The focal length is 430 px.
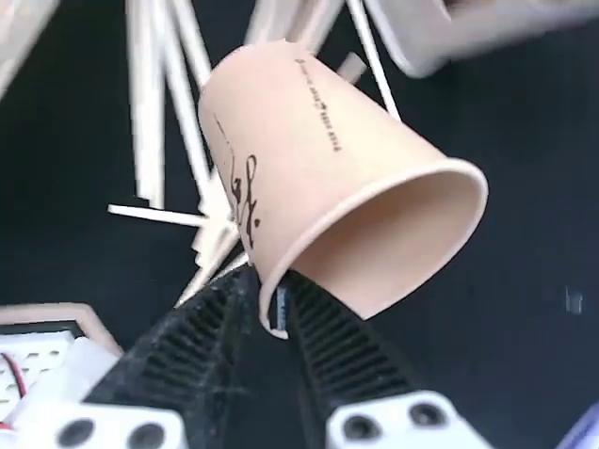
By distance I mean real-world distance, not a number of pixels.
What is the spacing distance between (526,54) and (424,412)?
32.4 centimetres

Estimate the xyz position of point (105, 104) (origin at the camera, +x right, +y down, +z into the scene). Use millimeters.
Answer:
(-104, -65, 229)

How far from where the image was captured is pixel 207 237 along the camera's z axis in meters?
0.249

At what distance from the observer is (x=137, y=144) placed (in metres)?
0.236

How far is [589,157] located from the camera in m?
0.351

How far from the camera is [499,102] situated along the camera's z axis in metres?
0.315

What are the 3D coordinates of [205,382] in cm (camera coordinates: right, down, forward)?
(-2.0, 3.3, 9.1)

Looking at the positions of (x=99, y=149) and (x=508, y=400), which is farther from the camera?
(x=508, y=400)

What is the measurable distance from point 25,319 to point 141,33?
16.6 centimetres

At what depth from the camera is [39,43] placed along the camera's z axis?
216mm

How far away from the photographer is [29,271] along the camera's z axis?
0.743 feet

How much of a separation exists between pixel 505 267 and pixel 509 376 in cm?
8.9

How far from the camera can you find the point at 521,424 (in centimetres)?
35.5

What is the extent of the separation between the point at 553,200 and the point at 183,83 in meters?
0.292

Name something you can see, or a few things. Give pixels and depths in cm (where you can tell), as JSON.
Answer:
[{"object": "paper cup", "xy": [319, 215]}, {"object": "chopsticks", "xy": [159, 113], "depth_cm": 23.8}]

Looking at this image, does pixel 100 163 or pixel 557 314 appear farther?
pixel 557 314

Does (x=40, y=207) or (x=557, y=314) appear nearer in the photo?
(x=40, y=207)

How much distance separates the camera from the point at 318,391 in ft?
0.296
